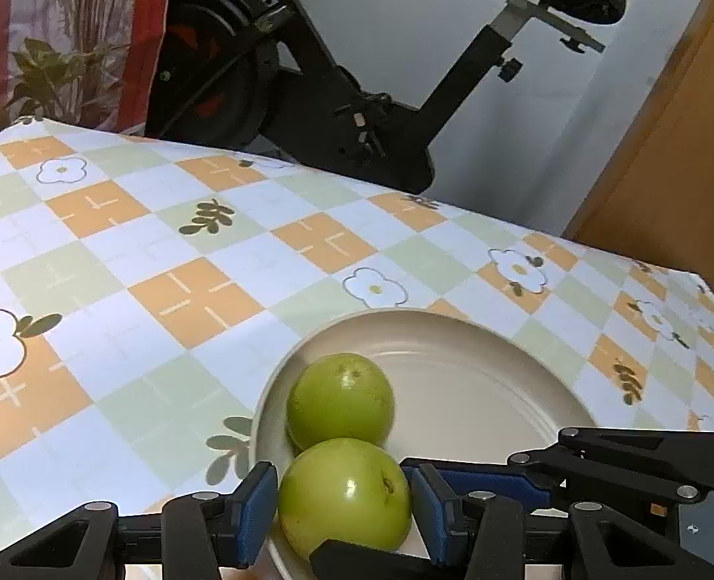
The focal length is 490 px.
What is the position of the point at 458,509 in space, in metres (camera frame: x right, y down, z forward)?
(0.024, 0.051, 0.105)

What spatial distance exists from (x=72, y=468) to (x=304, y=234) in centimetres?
21.6

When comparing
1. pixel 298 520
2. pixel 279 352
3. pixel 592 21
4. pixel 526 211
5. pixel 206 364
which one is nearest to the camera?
pixel 298 520

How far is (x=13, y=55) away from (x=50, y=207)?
1.765 feet

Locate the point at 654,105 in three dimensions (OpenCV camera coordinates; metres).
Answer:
(0.389, -0.258, 0.531)

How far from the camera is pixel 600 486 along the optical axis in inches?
5.30

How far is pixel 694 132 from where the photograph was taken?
51.4cm

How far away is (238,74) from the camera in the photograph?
98.1cm

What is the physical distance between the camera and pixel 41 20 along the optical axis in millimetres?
572

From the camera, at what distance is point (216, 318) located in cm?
25.0

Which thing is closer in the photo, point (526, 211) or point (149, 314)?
point (149, 314)

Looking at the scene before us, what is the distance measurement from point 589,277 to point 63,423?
1.476 feet

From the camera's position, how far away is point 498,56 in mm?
829

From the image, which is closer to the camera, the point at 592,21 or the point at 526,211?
the point at 592,21

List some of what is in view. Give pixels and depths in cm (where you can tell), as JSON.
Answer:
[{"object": "table", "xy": [104, 309], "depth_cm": 22.9}, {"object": "held green fruit", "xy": [344, 497], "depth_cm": 13.7}, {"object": "black exercise bike", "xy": [348, 84]}, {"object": "cream plate", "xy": [490, 368], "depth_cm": 26.6}]

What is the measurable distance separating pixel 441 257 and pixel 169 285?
0.662ft

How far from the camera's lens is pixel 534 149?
117.1 cm

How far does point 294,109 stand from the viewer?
1.027m
